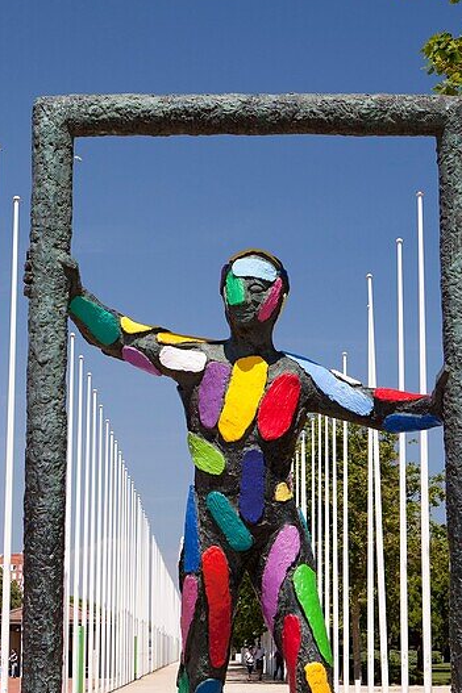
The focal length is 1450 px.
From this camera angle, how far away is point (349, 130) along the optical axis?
8.02 m

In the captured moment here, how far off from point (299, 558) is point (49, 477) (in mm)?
1509

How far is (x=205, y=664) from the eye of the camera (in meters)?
8.07

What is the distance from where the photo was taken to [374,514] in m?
30.4

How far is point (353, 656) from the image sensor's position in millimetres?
57748

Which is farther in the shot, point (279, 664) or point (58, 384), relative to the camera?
point (279, 664)

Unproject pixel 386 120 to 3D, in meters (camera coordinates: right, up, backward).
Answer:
(0.85, 1.24, -7.96)

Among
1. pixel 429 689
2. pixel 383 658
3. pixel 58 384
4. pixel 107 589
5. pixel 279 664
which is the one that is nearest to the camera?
pixel 58 384

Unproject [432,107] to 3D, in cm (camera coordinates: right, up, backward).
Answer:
(111, 131, -794)

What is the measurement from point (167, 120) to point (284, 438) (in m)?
1.88

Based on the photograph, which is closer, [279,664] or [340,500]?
[340,500]

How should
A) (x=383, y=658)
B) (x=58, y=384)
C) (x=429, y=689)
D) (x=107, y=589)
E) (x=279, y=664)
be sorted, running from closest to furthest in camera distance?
1. (x=58, y=384)
2. (x=429, y=689)
3. (x=383, y=658)
4. (x=107, y=589)
5. (x=279, y=664)

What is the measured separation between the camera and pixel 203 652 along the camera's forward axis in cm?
807

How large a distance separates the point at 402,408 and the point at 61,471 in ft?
6.36

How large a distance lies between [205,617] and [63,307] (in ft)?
6.20

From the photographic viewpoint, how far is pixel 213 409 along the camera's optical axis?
8075 millimetres

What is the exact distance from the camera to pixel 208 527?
8075 millimetres

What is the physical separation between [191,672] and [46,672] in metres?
0.96

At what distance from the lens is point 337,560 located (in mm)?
43437

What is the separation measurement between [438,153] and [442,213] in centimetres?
34

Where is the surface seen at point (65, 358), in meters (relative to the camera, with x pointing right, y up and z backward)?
(-0.89, -0.06, -7.76)

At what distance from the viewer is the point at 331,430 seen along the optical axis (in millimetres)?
38391
